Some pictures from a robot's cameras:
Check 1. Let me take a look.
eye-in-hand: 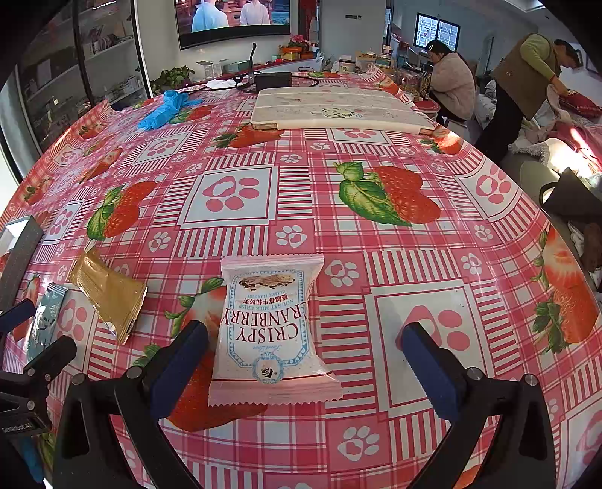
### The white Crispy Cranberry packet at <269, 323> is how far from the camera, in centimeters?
around 9.6 centimeters

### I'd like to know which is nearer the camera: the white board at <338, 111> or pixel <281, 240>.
pixel <281, 240>

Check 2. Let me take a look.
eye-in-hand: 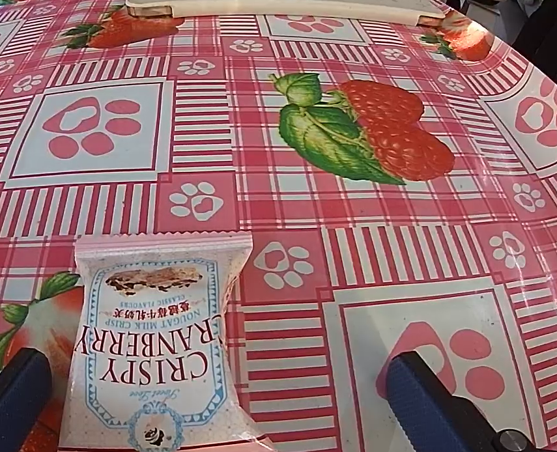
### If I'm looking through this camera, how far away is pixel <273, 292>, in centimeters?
around 12.7 centimeters

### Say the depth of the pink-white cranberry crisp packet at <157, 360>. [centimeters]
around 9.1 centimeters

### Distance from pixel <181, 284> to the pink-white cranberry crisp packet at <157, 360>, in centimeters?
around 2.1 centimeters

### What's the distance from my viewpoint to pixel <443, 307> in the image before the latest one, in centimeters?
around 11.7 centimeters

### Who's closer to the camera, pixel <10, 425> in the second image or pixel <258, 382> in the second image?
pixel <10, 425> in the second image

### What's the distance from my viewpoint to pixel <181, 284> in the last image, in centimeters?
around 10.2 centimeters

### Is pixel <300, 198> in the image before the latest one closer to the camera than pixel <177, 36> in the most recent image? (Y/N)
Y

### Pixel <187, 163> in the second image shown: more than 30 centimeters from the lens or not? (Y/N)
N

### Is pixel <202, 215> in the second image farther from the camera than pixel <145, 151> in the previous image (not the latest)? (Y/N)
N

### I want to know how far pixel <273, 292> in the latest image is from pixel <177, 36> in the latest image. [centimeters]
around 17.6 centimeters

